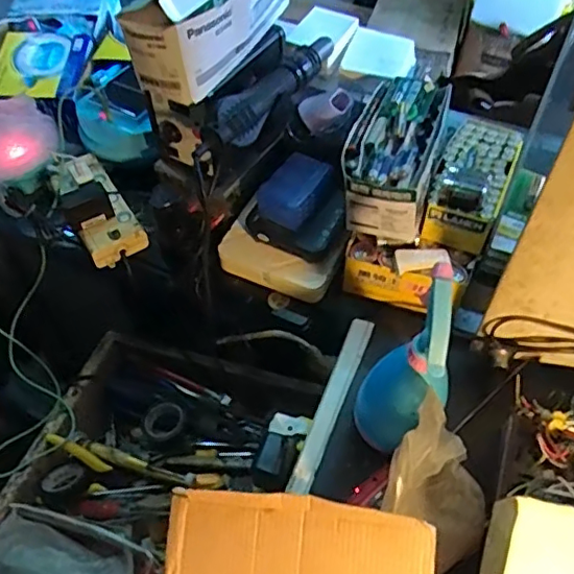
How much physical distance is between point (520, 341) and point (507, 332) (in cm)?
2.0

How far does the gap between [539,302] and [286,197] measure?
301 millimetres

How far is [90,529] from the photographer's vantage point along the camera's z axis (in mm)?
704

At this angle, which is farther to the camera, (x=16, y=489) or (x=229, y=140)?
(x=16, y=489)

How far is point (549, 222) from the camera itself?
483 millimetres

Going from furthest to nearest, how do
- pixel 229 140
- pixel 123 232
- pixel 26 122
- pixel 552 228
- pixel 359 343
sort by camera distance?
1. pixel 26 122
2. pixel 123 232
3. pixel 359 343
4. pixel 229 140
5. pixel 552 228

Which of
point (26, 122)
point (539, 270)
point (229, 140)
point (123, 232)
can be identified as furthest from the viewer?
point (26, 122)

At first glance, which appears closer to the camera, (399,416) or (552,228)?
(552,228)

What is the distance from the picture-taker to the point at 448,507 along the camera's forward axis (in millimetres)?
510

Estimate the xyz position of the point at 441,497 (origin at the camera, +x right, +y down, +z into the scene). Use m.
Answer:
(0.133, 0.181, 0.514)

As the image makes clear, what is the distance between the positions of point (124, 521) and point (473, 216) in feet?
1.778

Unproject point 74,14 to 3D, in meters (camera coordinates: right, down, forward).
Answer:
(-0.347, -0.445, 0.977)

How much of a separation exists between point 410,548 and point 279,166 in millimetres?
461

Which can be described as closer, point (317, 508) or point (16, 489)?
point (317, 508)

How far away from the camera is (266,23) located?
2.224 feet

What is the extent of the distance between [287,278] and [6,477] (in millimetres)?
429

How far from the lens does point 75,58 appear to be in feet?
3.048

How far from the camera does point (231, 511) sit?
42.1cm

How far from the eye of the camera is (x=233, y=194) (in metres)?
0.758

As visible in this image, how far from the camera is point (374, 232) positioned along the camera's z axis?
669mm

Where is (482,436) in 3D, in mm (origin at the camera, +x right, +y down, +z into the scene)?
(215, 164, 657)

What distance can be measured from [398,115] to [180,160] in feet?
0.903

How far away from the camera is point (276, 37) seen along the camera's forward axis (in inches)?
27.96
